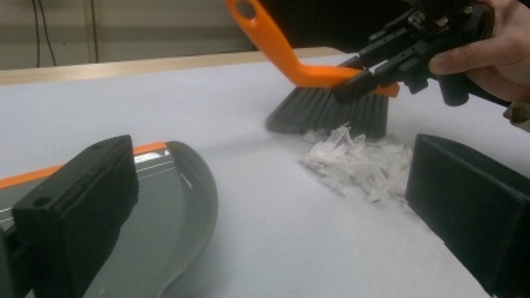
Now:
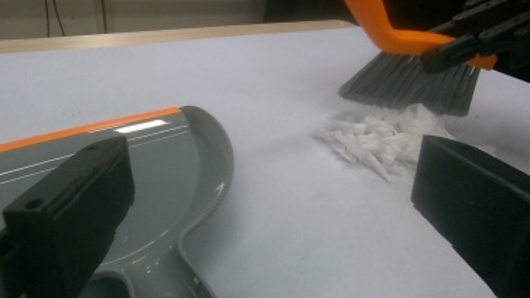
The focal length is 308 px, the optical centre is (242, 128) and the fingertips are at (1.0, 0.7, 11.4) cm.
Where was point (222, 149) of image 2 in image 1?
[207, 186]
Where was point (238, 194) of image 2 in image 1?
[222, 233]
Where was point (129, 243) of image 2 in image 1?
[106, 295]
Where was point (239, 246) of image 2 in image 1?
[225, 294]
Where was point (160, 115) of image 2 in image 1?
[146, 150]
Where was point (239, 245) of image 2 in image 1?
[225, 292]
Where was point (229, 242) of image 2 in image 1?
[213, 290]
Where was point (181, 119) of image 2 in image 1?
[167, 154]
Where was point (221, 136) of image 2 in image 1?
[205, 172]
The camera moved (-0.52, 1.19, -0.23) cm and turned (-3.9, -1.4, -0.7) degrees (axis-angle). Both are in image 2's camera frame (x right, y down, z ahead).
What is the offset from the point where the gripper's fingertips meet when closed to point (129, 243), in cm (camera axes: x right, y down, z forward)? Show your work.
Same point in image 1: (106, 295)
Lens distortion: small
Corrected for the turn = (106, 295) rotated by (3.9, 1.4, 0.7) degrees = (117, 266)
Shift in y = 266 − 243 = 23 px
Pixels from centre = 266 − 128 = 138 px
Depth = (focal length × move down − pixels from centre × move ahead) ÷ shift = (308 × 1.19 − 138 × (-0.23)) ÷ 23 = (366.52 − (-31.74)) ÷ 23 = 398.26 ÷ 23 = 17.3 cm
Right of the camera = (x − centre x) × depth ÷ focal length = (129 − 242) × 17.3 ÷ 308 = -6.3 cm
Down from the camera = (y − centre y) × depth ÷ focal length = (243 − 128) × 17.3 ÷ 308 = 6.5 cm
From the fingertips = (right, down, depth) − fingertips = (-6.3, 6.5, 17.3) − (1.0, 0.7, 11.4) = (-7.3, 5.8, 5.9) cm
Between the fingers? no
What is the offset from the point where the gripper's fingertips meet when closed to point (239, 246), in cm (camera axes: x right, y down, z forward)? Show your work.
Same point in image 1: (225, 294)
Lens distortion: small
Corrected for the turn = (225, 294) rotated by (3.9, 1.4, 0.7) degrees = (231, 268)
Shift in y = 268 − 246 = 22 px
Pixels from centre = 268 − 128 = 140 px
Depth = (focal length × move down − pixels from centre × move ahead) ÷ shift = (308 × 1.19 − 140 × (-0.23)) ÷ 22 = (366.52 − (-32.2)) ÷ 22 = 398.72 ÷ 22 = 18.1 cm
Right of the camera = (x − centre x) × depth ÷ focal length = (239 − 242) × 18.1 ÷ 308 = -0.2 cm
Down from the camera = (y − centre y) × depth ÷ focal length = (246 − 128) × 18.1 ÷ 308 = 6.9 cm
From the fingertips = (right, down, depth) − fingertips = (-0.2, 6.9, 18.1) − (1.0, 0.7, 11.4) = (-1.2, 6.2, 6.7) cm
Between the fingers? no
